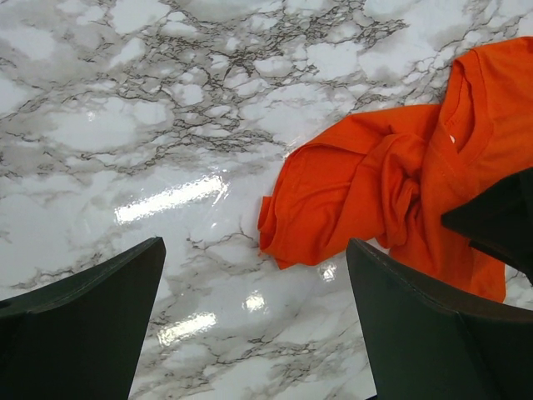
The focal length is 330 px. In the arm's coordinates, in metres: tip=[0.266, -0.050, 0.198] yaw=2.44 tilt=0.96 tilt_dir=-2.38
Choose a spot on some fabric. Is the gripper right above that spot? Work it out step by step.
Fabric: at (380, 177)
Spot straight below the gripper: (235, 237)
Offset right in the picture ≈ 0.148 m
Offset up in the picture ≈ 0.061 m
Picture right, in the arm's axes = (cos(yaw), sin(yaw)) = (cos(2.44), sin(2.44)) = (-0.764, 0.645)
Picture up, in the arm's axes = (-sin(yaw), cos(yaw)) = (-0.645, -0.764)
Move = offset right * picture right + offset up * picture up = 0.148 * (-0.764, 0.645) + 0.061 * (-0.645, -0.764) = (-0.152, 0.049) m
Target = tip + move = (0.266, -0.050) + (-0.152, 0.049) = (0.114, -0.001) m
Length of the move = sqrt((-0.152)^2 + 0.049^2) = 0.160 m
Lined up (within 0.02 m)? 0.160 >= 0.02, so no
